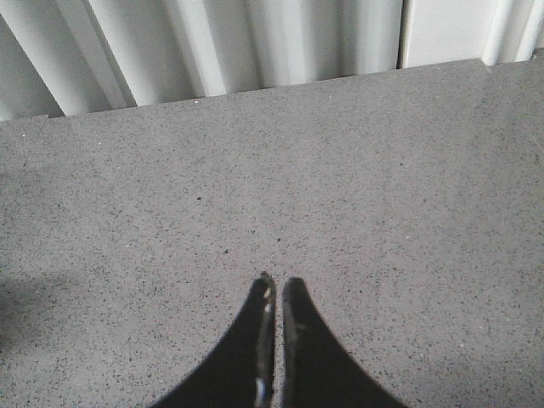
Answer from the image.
Need the camera-distance difference: the spot at pixel (260, 97) minus the spot at pixel (353, 337). Report lengths in cm.

26.3 cm

Which has the lower depth value, the spot at pixel (530, 359) or the spot at pixel (275, 21)?

the spot at pixel (530, 359)

Depth to the spot at pixel (133, 73), please. Report lengths in cm.

63.9 cm

Tell me the distance from the viewpoint to the spot at pixel (411, 113). Report lengths in cm.

56.8 cm

